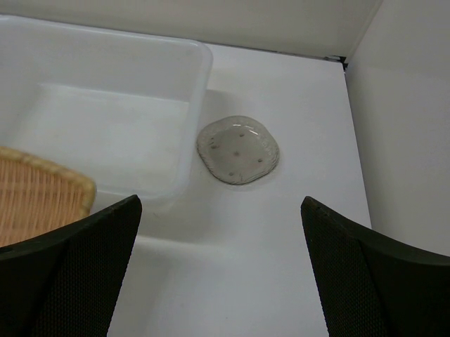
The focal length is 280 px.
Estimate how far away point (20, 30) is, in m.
0.480
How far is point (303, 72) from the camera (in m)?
0.650
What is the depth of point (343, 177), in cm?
51.4
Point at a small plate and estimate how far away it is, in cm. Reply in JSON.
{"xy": [238, 149], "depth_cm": 52.3}
